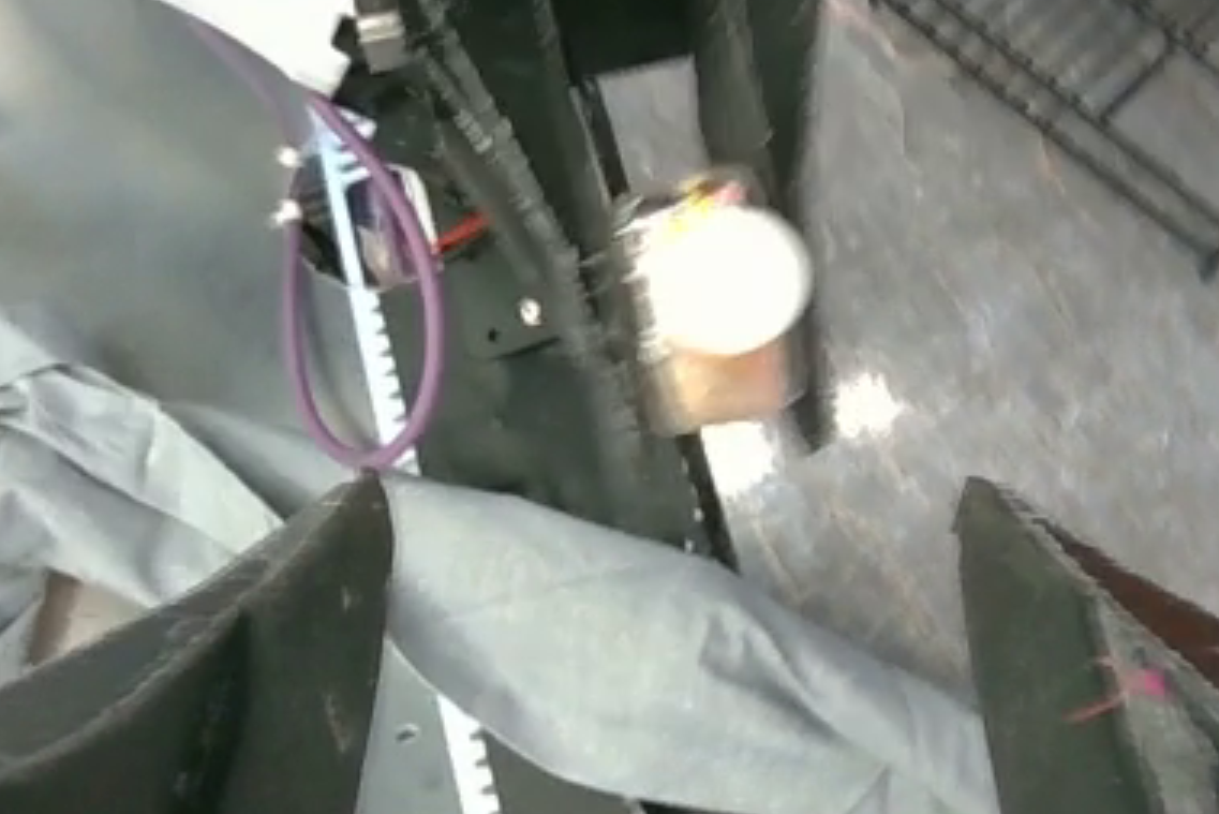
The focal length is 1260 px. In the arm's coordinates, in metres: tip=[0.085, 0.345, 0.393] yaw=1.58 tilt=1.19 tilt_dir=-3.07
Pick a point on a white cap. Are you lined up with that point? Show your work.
White cap: pixel (725, 271)
Spot straight below the gripper: (826, 677)
Offset right in the picture ~ 0.008 m (measured parallel to the ground, though from here the point appears left of the landing spot)
Offset up in the picture ~ 0.024 m
Picture right, in the arm's axes = (cos(yaw), sin(yaw)) = (cos(1.58), sin(1.58)) = (-0.009, 1.000)
Picture up, in the arm's axes = (-sin(yaw), cos(yaw)) = (-1.000, -0.009)
Move = offset right * picture right + offset up * picture up = 0.008 * (-0.009, 1.000) + 0.024 * (-1.000, -0.009) = (-0.024, 0.008) m
Target = tip + move = (0.085, 0.345) + (-0.024, 0.008) = (0.061, 0.353) m
Length of the move = sqrt((-0.024)**2 + 0.008**2) = 0.025 m
Lined up (within 0.02 m)? 0.025 >= 0.02, so no
